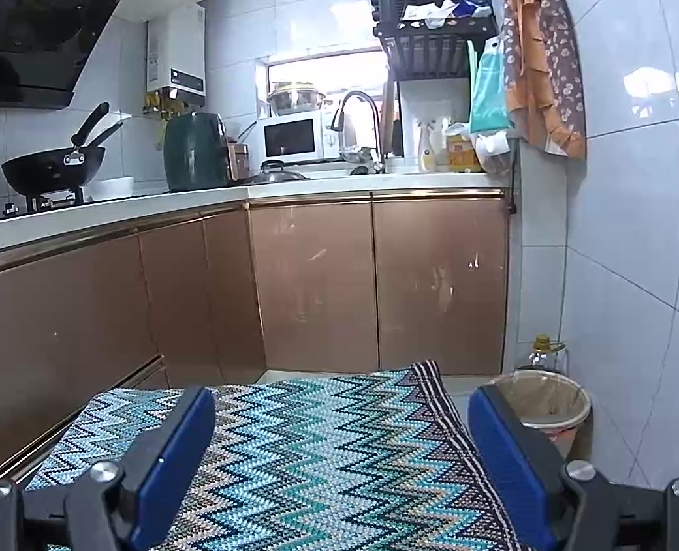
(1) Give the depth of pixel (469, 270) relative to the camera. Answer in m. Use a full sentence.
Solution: Pixel (469, 270) lies at roughly 1.299m from the camera.
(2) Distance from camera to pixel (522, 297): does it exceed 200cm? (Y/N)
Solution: N
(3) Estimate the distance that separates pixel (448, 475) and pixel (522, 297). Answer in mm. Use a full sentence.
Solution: Pixel (448, 475) and pixel (522, 297) are 836mm apart.
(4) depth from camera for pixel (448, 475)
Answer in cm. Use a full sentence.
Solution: Measured from the camera, pixel (448, 475) is 40.6cm away.
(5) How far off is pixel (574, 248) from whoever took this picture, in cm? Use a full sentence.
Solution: Pixel (574, 248) is at a depth of 96.9cm.
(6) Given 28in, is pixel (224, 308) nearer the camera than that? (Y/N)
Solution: N
